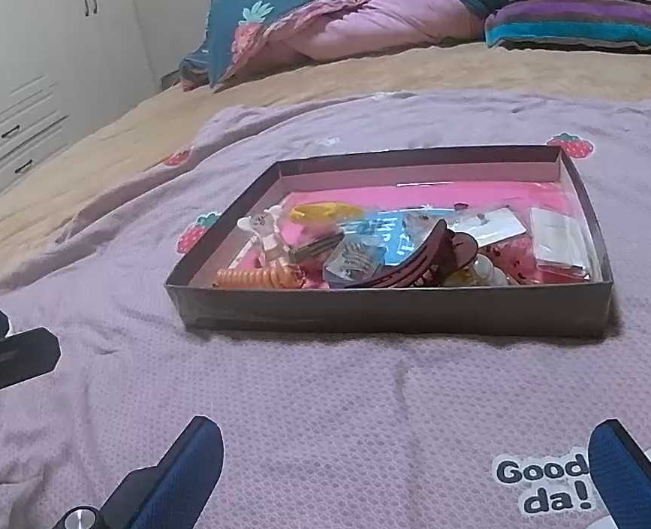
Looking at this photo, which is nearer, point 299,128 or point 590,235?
point 590,235

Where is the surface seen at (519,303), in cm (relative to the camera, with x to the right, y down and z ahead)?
(10.9, 2.1, 24.4)

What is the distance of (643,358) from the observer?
210mm

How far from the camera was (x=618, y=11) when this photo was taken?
916 mm

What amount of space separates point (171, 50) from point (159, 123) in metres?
1.840

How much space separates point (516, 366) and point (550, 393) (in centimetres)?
2.7

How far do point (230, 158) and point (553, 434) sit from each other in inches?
22.78

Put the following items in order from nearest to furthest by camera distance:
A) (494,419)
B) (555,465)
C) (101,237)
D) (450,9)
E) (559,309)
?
(555,465)
(494,419)
(559,309)
(101,237)
(450,9)

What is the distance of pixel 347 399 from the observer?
0.251m

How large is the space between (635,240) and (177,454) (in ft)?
1.138

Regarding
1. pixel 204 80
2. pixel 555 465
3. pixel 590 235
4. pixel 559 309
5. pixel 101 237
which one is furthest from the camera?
pixel 204 80

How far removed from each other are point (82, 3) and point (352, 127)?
8.501 ft

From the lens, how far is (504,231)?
0.913 ft

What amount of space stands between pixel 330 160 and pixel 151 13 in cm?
284.1

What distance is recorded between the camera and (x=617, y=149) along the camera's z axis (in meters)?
0.434

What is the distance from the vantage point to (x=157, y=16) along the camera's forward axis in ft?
8.389

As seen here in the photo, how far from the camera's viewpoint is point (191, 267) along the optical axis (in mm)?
364

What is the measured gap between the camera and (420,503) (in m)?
0.186

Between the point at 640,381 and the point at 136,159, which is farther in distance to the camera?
the point at 136,159

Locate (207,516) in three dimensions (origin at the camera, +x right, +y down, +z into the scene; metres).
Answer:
(-0.064, 0.124, 0.203)

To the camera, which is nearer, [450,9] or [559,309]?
[559,309]

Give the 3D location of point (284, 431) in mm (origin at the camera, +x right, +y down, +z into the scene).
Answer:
(-24, 91, 241)

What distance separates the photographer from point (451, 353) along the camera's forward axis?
0.258 metres
